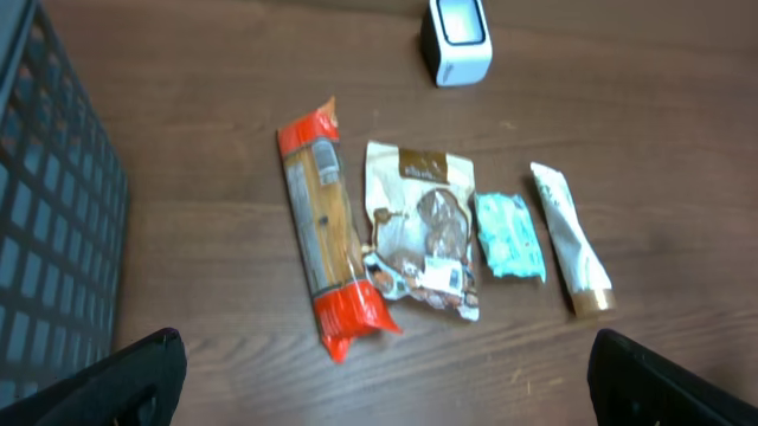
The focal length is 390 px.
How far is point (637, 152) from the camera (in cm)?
63.8
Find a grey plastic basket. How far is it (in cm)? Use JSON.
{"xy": [49, 225], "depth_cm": 24.7}
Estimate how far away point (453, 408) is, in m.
0.416
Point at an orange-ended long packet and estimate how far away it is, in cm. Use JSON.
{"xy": [326, 241], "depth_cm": 42.0}
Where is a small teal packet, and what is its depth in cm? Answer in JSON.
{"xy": [509, 237], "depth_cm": 49.0}
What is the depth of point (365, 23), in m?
0.645
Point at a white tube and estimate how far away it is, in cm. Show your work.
Pixel: (570, 241)
Edges: (549, 167), (597, 311)
Size in the image = sqrt((597 - 549)**2 + (311 - 167)**2) = 152 px
Real size ~ 20.1 cm
Distance = focal length * real size / size in the image = 390 * 20.1 / 152 = 51.6 cm
